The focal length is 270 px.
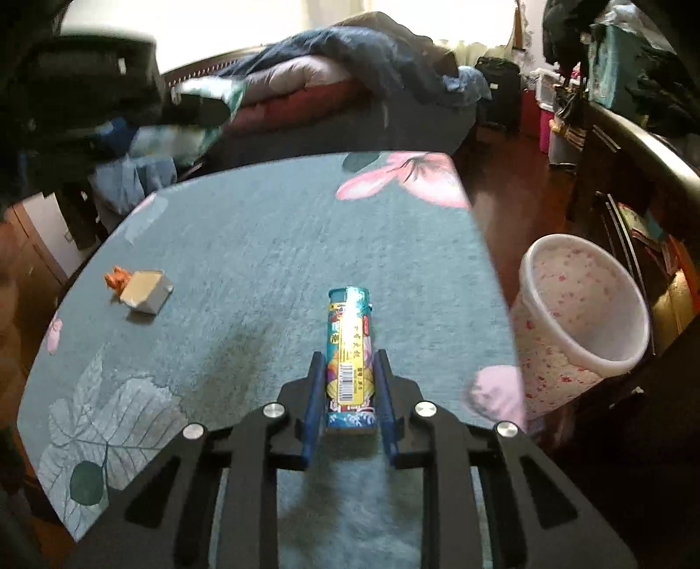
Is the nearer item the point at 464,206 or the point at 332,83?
the point at 464,206

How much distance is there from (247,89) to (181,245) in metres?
0.539

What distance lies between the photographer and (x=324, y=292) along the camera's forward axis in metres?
0.178

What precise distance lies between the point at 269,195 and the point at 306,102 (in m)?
0.334

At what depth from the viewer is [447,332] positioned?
0.476 ft

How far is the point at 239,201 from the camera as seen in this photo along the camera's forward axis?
0.296 meters

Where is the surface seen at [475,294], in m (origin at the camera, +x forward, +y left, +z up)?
(0.160, -0.080, -0.002)

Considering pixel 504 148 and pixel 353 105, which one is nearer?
pixel 353 105

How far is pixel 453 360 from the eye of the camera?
133 millimetres

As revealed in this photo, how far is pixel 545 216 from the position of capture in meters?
1.043

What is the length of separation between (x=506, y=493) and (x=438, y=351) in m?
0.099

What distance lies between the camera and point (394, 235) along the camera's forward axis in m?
0.209

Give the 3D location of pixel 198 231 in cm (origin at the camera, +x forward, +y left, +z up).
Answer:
(26.5, 17.3, 6.7)

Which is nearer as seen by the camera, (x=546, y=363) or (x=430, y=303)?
(x=430, y=303)

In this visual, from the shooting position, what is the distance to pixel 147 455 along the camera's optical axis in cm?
10.7

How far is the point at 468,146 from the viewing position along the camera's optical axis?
5.107 ft

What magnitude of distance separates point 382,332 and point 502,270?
895mm

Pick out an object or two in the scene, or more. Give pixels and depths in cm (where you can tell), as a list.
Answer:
- small cardboard box (147, 291): 18.1 cm
- colourful long wrapper (350, 350): 11.9 cm
- orange scrap (116, 277)
